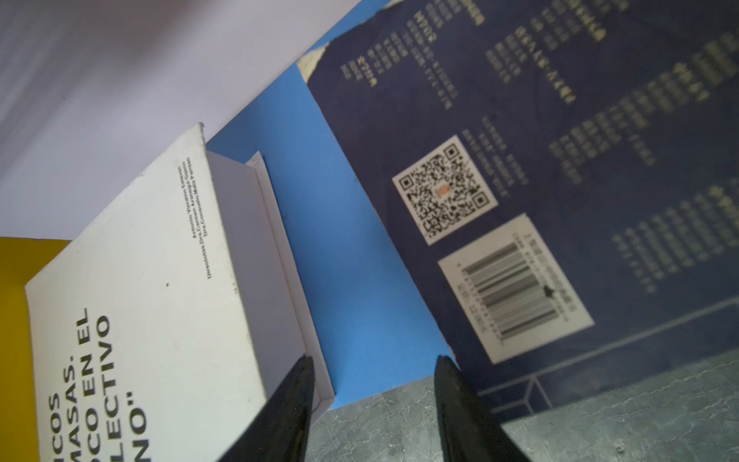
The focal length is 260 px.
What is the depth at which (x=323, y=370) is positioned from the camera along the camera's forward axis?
0.143 meters

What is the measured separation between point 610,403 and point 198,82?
1.768 feet

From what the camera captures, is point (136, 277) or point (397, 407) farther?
point (397, 407)

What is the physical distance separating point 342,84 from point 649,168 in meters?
0.091

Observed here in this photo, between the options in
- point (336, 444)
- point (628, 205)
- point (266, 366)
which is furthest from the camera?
point (336, 444)

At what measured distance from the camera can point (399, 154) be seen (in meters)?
0.089

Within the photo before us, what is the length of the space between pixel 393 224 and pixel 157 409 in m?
0.153

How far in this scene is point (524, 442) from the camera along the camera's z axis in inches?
8.67

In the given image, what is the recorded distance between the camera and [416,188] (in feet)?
0.287

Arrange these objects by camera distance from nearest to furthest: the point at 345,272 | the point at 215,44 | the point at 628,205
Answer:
the point at 628,205 < the point at 345,272 < the point at 215,44

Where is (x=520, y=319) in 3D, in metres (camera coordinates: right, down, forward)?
(0.044, 0.027, 0.077)

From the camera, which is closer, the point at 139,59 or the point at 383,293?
the point at 383,293

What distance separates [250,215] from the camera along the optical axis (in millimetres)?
156

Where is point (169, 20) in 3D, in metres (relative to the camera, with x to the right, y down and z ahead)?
(-0.218, -0.202, 0.277)

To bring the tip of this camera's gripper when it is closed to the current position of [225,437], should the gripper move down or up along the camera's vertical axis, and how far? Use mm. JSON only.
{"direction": "down", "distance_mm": 37}

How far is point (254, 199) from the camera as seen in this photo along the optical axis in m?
0.166

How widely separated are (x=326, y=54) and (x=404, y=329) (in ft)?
0.381

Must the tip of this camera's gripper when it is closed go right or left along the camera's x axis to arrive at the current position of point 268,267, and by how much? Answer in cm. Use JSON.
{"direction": "left", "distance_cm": 5.9}

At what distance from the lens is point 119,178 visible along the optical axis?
0.430 meters

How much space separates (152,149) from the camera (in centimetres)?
40.6

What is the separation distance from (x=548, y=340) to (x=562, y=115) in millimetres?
60

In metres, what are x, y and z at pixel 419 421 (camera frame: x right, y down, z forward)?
(0.045, 0.184, 0.256)

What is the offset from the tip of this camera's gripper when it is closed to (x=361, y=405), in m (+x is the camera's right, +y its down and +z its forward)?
(-0.012, 0.136, 0.187)

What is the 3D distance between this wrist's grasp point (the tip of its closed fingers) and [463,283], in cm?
4.5

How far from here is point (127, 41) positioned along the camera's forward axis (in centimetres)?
27.9

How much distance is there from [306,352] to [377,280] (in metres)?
0.056
